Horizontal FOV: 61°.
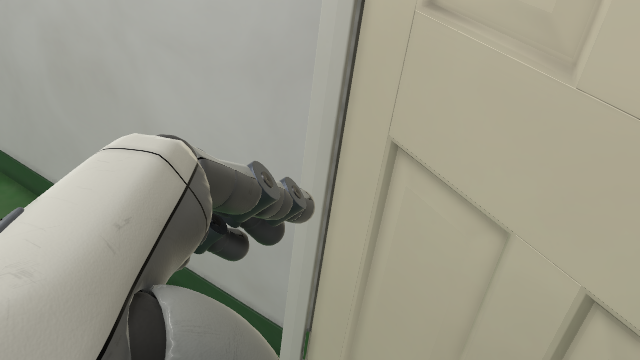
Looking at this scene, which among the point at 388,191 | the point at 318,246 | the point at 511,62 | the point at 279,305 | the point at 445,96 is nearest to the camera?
the point at 511,62

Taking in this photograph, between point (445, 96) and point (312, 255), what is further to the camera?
point (312, 255)

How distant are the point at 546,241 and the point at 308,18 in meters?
0.579

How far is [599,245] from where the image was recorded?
1.727 feet

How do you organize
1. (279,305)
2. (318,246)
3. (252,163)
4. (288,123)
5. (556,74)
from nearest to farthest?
1. (252,163)
2. (556,74)
3. (318,246)
4. (288,123)
5. (279,305)

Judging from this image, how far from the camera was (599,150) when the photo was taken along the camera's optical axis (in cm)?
50.6

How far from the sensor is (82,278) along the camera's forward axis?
0.281 ft

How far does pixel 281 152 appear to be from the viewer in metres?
1.130

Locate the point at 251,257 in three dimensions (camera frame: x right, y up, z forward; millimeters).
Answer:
(-169, -191, 1335)

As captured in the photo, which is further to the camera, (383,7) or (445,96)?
(383,7)

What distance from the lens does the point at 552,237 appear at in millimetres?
571

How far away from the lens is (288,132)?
1096 millimetres

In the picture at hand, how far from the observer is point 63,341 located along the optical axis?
0.076 meters

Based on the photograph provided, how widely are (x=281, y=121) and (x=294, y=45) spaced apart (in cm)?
16.4

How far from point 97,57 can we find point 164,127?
25.5cm

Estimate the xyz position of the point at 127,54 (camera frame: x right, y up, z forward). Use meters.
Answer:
(-0.456, 0.297, 1.282)

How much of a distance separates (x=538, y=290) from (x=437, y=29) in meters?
0.324

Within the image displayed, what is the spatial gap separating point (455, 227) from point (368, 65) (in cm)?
26.3

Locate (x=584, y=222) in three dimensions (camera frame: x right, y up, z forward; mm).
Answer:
(261, -42, 535)

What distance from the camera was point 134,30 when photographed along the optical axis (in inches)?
48.53

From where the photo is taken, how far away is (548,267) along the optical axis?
0.584 meters

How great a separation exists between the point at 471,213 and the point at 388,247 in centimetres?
19.2

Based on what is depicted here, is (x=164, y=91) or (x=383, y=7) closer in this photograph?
(x=383, y=7)
